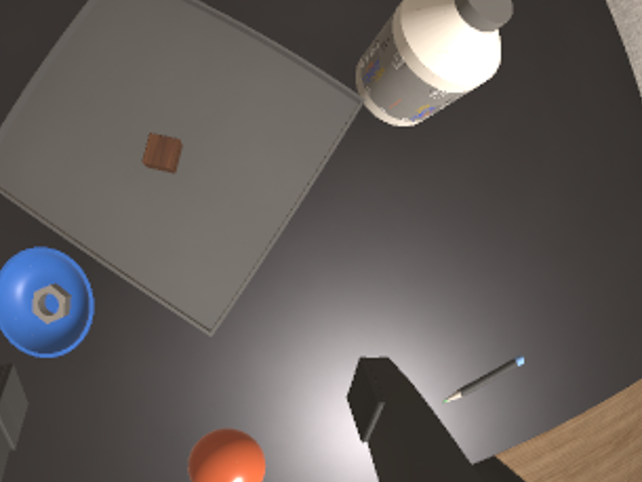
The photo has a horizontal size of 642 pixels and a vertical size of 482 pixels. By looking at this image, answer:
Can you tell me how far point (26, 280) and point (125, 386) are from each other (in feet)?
0.368

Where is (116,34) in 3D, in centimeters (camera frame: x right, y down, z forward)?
(-14.9, -16.6, 30.1)

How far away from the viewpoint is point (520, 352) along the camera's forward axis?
374 millimetres

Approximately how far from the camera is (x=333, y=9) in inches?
13.43

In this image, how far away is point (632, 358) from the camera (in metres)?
0.410

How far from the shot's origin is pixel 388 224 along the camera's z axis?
13.64 inches

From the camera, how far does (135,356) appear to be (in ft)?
1.002

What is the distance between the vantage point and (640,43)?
39.1 centimetres

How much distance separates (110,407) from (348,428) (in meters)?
0.189

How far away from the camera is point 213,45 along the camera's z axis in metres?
0.317

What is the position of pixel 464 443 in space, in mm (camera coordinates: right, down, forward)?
(136, 171, 363)

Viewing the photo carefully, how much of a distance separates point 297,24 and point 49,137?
21.5 centimetres

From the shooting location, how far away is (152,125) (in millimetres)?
307
